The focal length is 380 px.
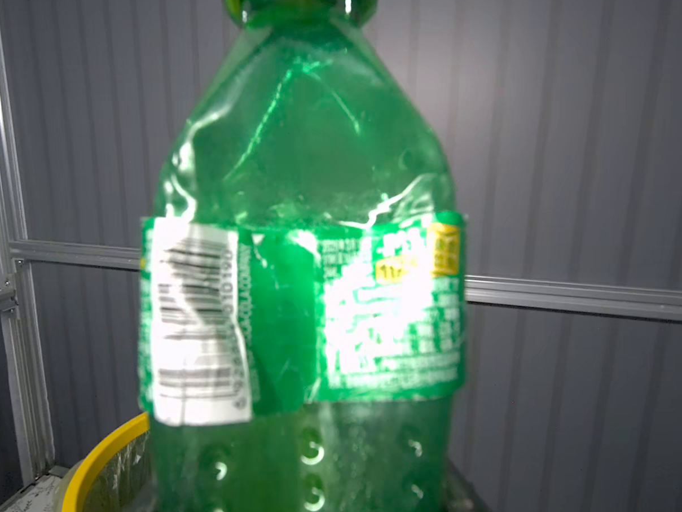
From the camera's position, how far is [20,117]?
67.7 centimetres

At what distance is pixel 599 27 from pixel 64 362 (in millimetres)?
1057

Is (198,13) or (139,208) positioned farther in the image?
(139,208)

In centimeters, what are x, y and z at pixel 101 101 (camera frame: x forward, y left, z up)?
(63.7, 42.6, 25.7)

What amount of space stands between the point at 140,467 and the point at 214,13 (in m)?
0.613

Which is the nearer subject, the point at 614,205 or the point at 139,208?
the point at 614,205

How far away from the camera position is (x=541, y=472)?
607 mm

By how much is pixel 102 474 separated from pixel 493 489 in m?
0.565

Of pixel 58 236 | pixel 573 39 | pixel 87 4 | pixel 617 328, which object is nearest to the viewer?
pixel 573 39

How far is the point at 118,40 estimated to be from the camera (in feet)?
1.997

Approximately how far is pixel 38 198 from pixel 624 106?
0.972 m

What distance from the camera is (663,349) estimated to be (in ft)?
1.776

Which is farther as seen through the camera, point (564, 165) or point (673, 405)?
point (673, 405)

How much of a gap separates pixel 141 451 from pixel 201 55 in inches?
21.54

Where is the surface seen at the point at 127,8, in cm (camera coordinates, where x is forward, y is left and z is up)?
(59.6, 35.5, 38.4)

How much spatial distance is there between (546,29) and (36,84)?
83.8 centimetres

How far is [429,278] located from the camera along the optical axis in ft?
0.213

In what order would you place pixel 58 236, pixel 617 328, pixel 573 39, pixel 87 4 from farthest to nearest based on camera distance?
1. pixel 58 236
2. pixel 87 4
3. pixel 617 328
4. pixel 573 39

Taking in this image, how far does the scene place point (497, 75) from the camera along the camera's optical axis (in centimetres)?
51.1

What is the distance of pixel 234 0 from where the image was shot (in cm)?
8.1

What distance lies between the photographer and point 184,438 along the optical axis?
0.197 feet

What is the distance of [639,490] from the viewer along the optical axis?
0.583 meters

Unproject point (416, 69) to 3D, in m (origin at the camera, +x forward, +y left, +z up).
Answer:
(0.528, -0.100, 0.240)
